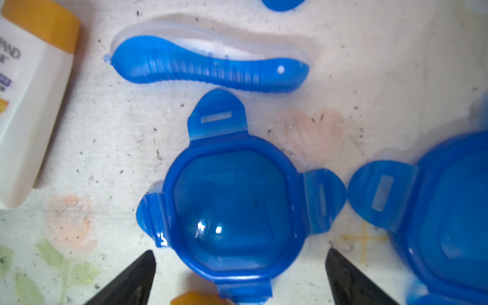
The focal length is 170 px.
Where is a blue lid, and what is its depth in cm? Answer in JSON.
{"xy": [234, 209], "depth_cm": 10.4}
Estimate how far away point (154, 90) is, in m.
0.109
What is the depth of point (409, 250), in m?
0.090
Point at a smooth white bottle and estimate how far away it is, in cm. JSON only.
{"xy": [39, 27], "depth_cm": 9.0}
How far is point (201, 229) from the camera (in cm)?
10.8
